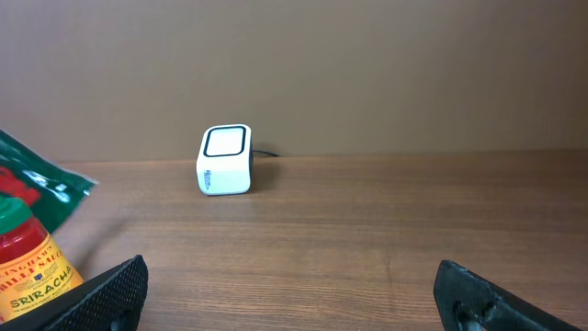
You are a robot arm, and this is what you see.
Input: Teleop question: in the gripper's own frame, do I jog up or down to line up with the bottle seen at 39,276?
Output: down
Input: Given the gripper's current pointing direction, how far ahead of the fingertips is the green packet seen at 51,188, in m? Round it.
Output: 0.23 metres
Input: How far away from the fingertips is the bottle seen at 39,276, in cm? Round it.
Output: 24 centimetres
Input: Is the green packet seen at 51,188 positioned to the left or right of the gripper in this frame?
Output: left
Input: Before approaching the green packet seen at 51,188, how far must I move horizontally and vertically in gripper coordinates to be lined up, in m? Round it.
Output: left by 0.29 metres, down by 0.10 metres
